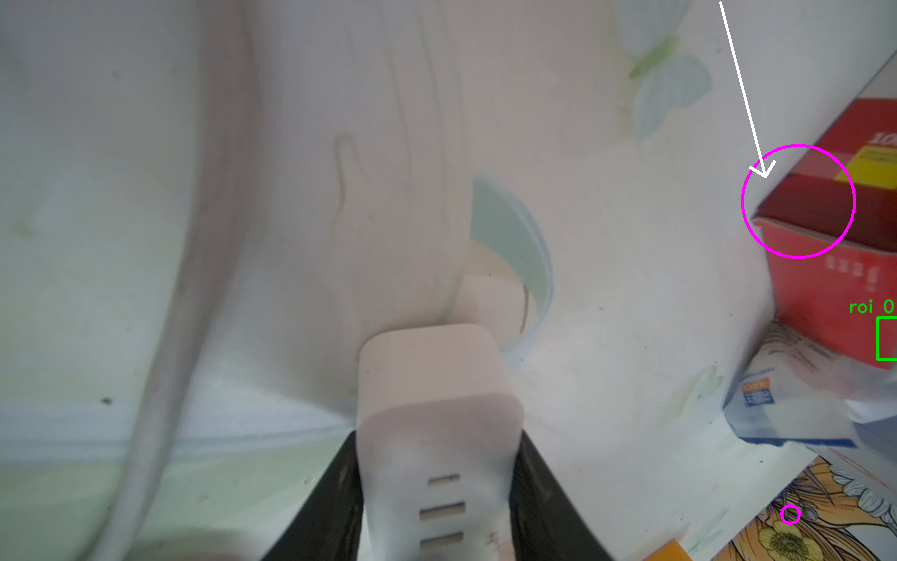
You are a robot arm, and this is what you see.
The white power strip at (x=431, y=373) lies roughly 1.4 inches from the fingertips.
